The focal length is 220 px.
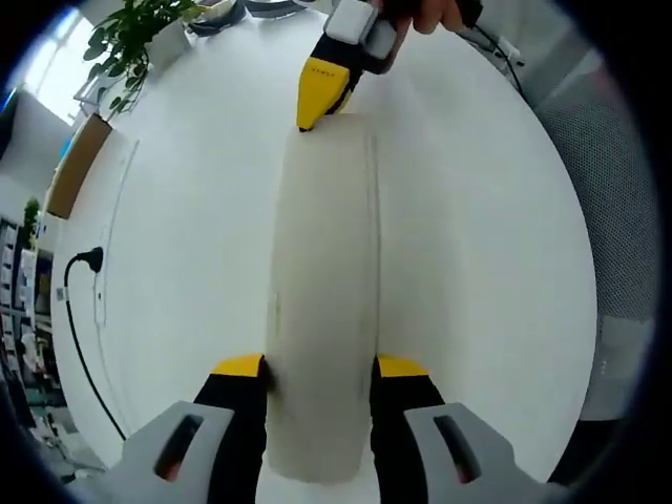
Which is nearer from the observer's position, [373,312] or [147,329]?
[373,312]

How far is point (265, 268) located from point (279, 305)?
44mm

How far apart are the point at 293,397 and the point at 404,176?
0.150 metres

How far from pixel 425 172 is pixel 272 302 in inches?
5.15

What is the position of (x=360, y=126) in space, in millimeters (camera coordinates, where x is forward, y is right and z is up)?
(123, 20, 80)

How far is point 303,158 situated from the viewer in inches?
4.83

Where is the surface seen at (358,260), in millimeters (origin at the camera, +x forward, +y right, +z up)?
(107, 14, -3)

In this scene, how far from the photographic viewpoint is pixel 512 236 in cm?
12.0

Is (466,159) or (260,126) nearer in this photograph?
(466,159)

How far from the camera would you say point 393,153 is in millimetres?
146

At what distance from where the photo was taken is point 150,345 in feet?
0.480

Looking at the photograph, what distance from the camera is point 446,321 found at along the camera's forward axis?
0.386ft

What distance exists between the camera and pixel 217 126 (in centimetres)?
18.6

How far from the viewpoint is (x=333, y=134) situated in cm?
12.5

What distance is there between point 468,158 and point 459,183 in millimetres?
29

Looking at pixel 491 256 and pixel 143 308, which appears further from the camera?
pixel 143 308

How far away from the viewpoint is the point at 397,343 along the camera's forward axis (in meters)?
0.120

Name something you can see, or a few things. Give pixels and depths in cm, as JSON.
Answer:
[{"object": "white desk", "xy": [494, 263], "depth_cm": 11.9}]
